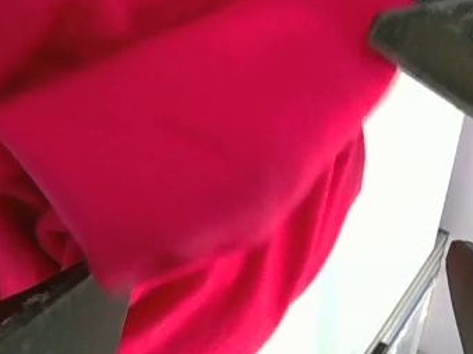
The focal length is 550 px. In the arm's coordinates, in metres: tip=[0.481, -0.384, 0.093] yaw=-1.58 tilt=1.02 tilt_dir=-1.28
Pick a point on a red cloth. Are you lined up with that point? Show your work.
Red cloth: at (110, 64)
Spot straight below the gripper: (260, 240)
Gap right in the image ≈ -0.002 m
Gap up in the image ≈ 0.043 m
Image right, in the arm's axes = (cos(yaw), sin(yaw)) = (cos(-1.58), sin(-1.58)) = (-0.009, -1.000)
Image up, in the arm's axes = (-sin(yaw), cos(yaw)) = (1.000, -0.009)
Move = gap right × image right + gap up × image up = -0.002 × (-0.009, -1.000) + 0.043 × (1.000, -0.009) = (0.043, 0.002) m
Target = tip + move = (0.481, -0.384) + (0.043, 0.002) = (0.524, -0.382) m
Length of the move = √(0.043² + 0.002²) = 0.043 m
Lined up (within 0.02 m)? 0.043 ≥ 0.02, so no
